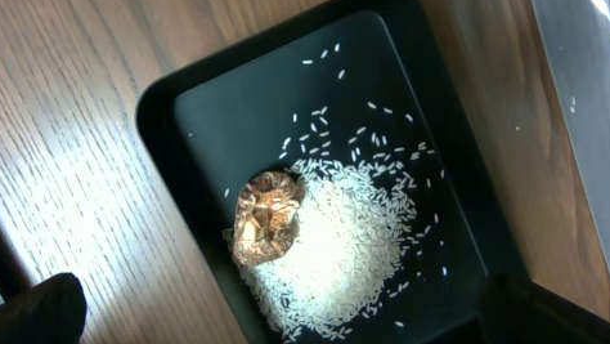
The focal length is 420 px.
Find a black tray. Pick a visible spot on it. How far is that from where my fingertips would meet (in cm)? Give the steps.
Where the fingertips would meet: pixel (277, 293), depth ≈ 9.5 cm
Black tray: pixel (218, 110), depth ≈ 28.5 cm
Forward = object depth - fingertip depth = 28.5 - 9.5 = 19.0 cm
Right of the fingertips ≈ -4.2 cm
Down from the fingertips ≈ -5.8 cm
Distance = √(forward² + right² + down²) = √(19.0² + (-4.2)² + (-5.8)²) = 20.3 cm
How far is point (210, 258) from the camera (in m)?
0.274
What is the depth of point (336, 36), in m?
0.288
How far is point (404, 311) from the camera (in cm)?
31.6
